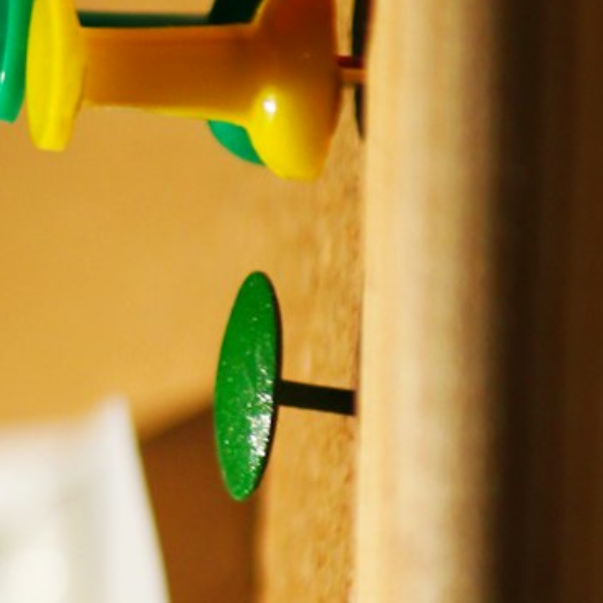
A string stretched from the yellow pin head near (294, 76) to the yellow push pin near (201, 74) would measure 0.005 m.
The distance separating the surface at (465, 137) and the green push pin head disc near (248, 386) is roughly 0.020 m.
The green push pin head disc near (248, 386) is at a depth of 0.125 m.
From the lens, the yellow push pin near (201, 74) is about 0.127 m away.
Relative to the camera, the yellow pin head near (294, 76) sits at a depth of 0.123 m.
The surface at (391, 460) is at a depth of 0.111 m.
